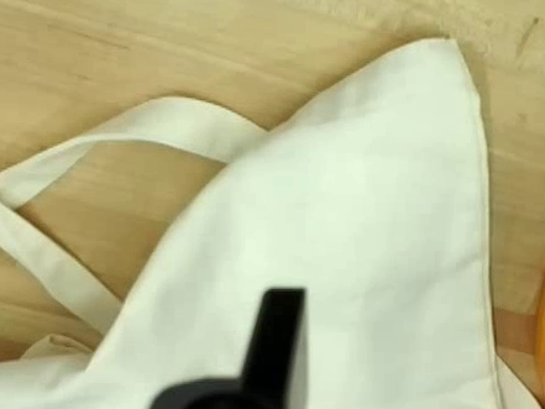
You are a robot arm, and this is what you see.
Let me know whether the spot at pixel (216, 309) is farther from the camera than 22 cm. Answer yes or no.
Yes

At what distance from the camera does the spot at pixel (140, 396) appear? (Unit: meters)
Approximately 0.415 m

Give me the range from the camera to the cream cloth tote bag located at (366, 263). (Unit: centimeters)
Approximately 42.0 cm

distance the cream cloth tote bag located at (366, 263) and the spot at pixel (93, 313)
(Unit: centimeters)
Approximately 16.0 cm

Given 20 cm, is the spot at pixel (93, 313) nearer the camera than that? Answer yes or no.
No

